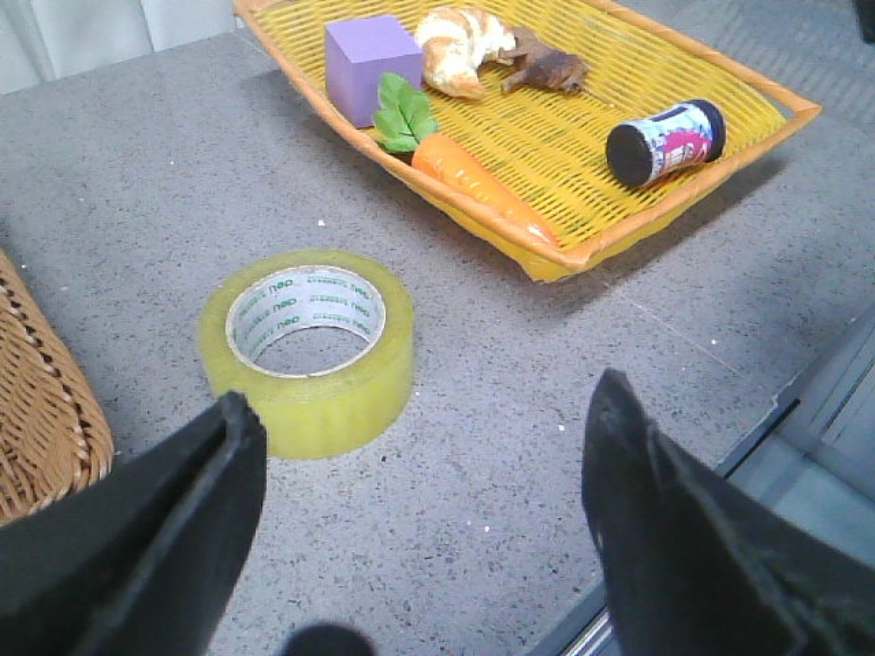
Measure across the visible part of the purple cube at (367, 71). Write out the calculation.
True size ≈ 7.9 cm
Opposite edges: (326, 77), (421, 64)
Size in pixels = sqrt((421 - 326)^2 + (77 - 64)^2) = 96 px
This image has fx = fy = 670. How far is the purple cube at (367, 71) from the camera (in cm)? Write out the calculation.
Distance from the camera = focal length * true size / size in pixels = 670 * 7.9 / 96 = 55.1 cm
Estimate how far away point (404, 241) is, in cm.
46.9
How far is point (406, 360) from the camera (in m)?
0.348
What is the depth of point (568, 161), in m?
0.531
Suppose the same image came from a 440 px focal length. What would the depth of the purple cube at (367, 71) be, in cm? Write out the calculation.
Distance from the camera = focal length * true size / size in pixels = 440 * 7.9 / 96 = 36.2 cm
